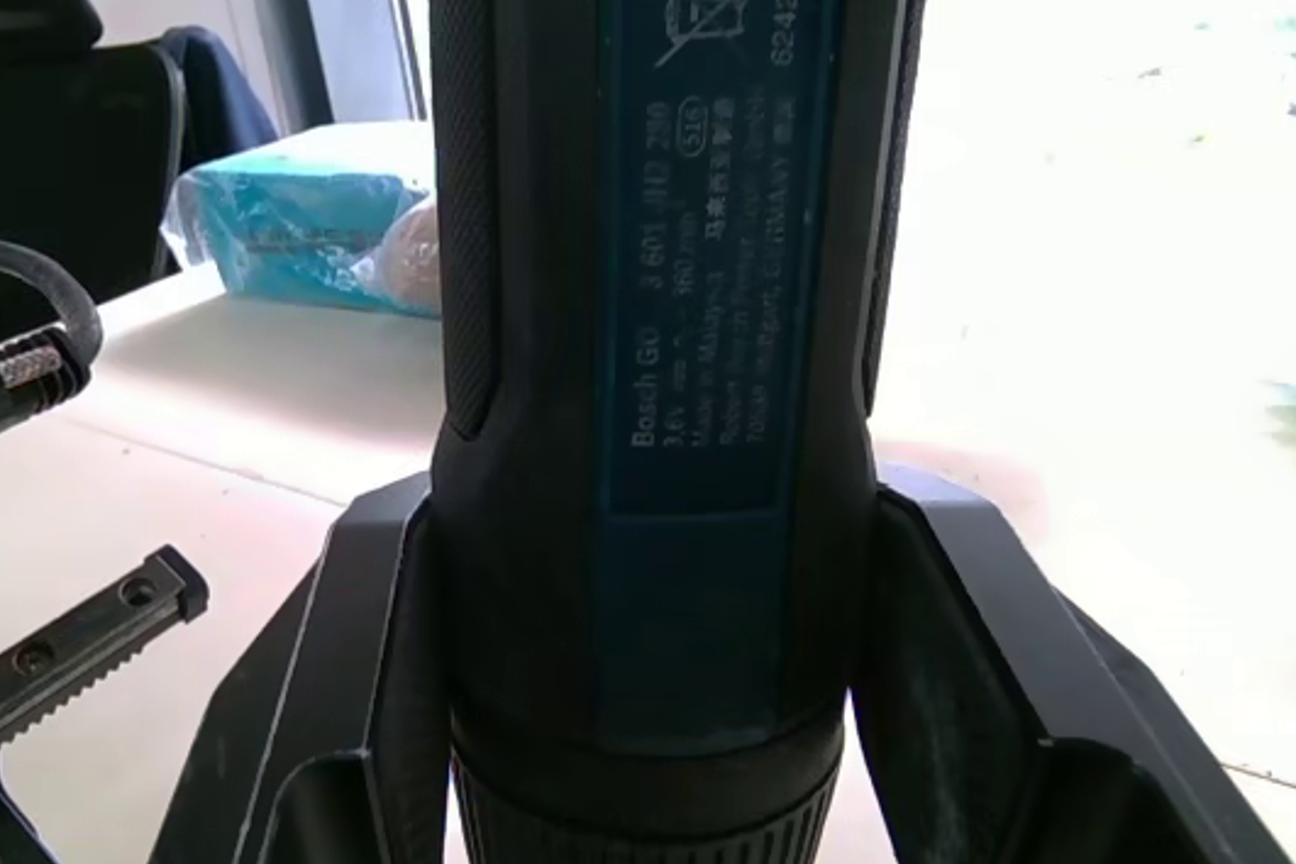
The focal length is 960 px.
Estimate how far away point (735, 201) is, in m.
0.06
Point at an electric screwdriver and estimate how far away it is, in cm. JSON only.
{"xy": [672, 57], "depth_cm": 6.0}
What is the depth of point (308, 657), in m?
0.07
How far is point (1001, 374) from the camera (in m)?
0.41
